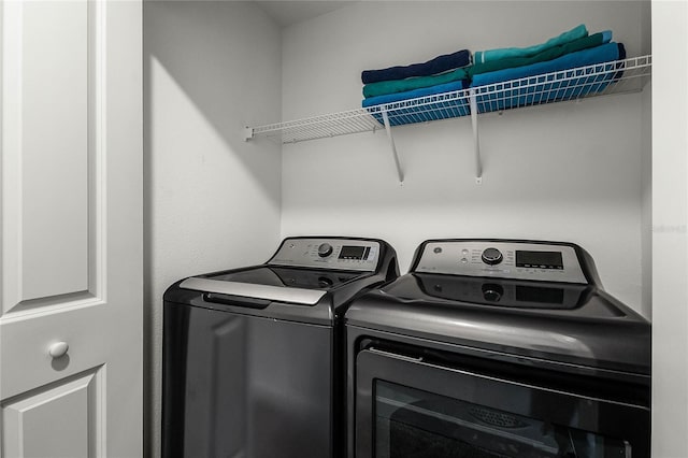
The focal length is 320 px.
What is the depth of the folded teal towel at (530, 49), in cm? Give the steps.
Edge pixels: (472, 62), (588, 31)
Real size ≈ 41.2 cm
Size in the image = sqrt((588 - 472)^2 + (62 - 31)^2) = 120 px
Depth = focal length * real size / size in the image = 320 * 41.2 / 120 = 109.9 cm
